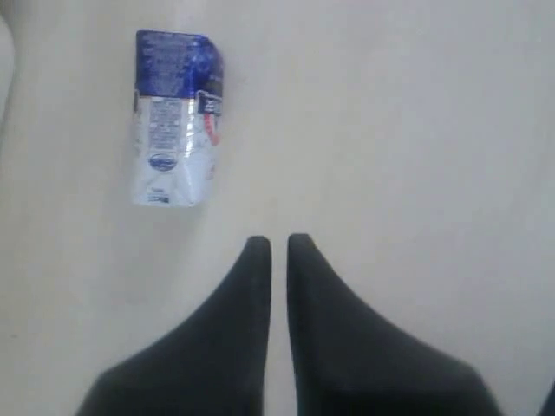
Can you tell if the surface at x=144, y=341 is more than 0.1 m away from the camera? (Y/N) N.
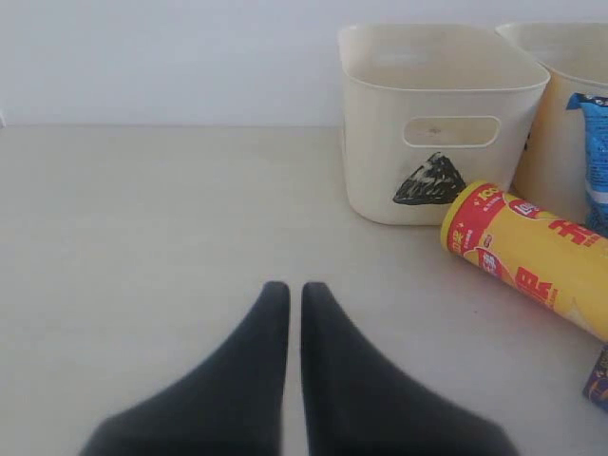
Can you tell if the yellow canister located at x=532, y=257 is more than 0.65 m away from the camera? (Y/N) N.
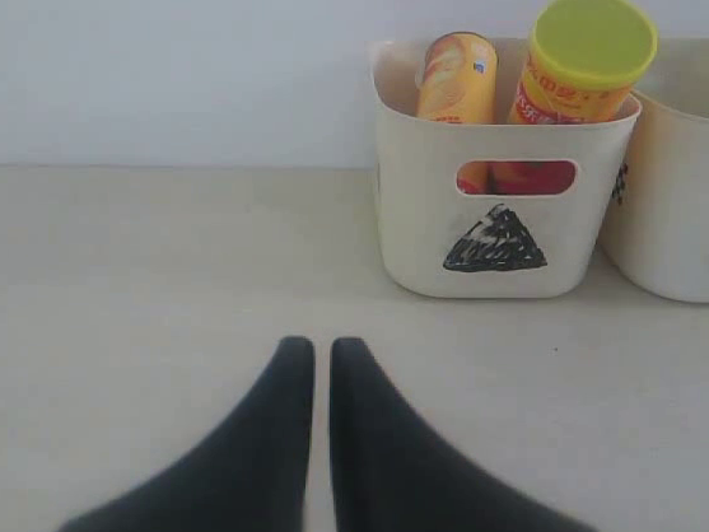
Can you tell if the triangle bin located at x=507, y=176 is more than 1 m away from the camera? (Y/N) N.
